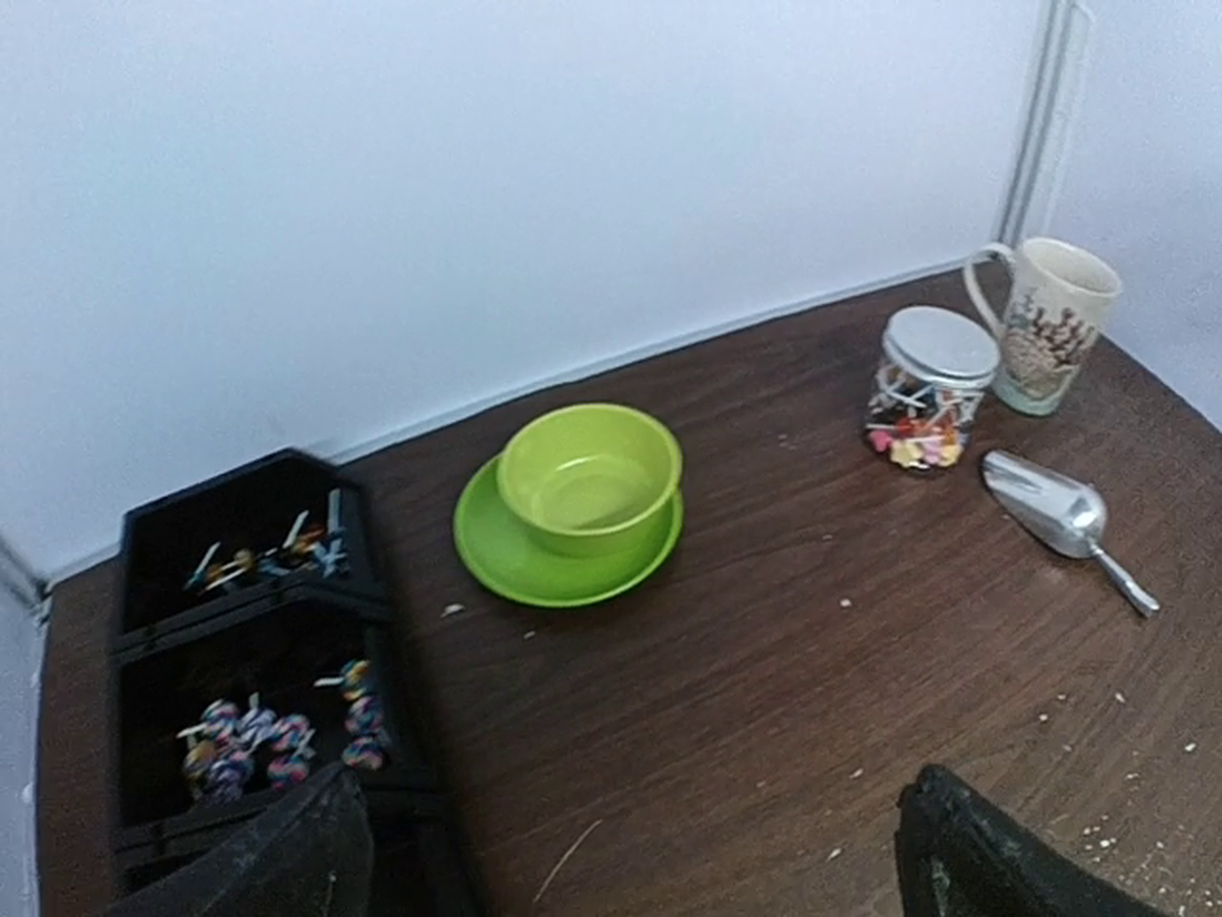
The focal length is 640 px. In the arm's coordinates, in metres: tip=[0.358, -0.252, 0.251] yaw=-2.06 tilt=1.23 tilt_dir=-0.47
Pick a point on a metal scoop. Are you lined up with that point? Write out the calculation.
Metal scoop: at (1062, 511)
Spot straight below the gripper: below the picture
Offset right in the picture ≈ 0.306 m
Offset up in the picture ≈ 0.241 m
Picture right, in the arm's axes = (cos(yaw), sin(yaw)) = (cos(-2.06), sin(-2.06)) = (-0.470, -0.883)
Picture up, in the arm's axes = (-sin(yaw), cos(yaw)) = (0.883, -0.470)
Move = offset right · picture right + offset up · picture up = 0.306 · (-0.470, -0.883) + 0.241 · (0.883, -0.470) = (0.069, -0.383) m
New position = tip + move = (0.358, -0.252) + (0.069, -0.383) = (0.427, -0.635) m
Distance to move = √(0.069² + (-0.383)²) = 0.389 m
Lined up (within 0.02 m)? 0.389 ≥ 0.02, so no
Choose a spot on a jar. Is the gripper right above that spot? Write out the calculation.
Jar: at (940, 358)
Spot straight below the gripper: below the picture
Offset right in the picture ≈ 0.206 m
Offset up in the picture ≈ 0.319 m
Picture right, in the arm's axes = (cos(yaw), sin(yaw)) = (cos(-2.06), sin(-2.06)) = (-0.470, -0.883)
Picture up, in the arm's axes = (-sin(yaw), cos(yaw)) = (0.883, -0.470)
Move = offset right · picture right + offset up · picture up = 0.206 · (-0.470, -0.883) + 0.319 · (0.883, -0.470) = (0.185, -0.332) m
New position = tip + move = (0.358, -0.252) + (0.185, -0.332) = (0.543, -0.584) m
Distance to move = √(0.185² + (-0.332)²) = 0.380 m
Lined up (within 0.02 m)? 0.380 ≥ 0.02, so no
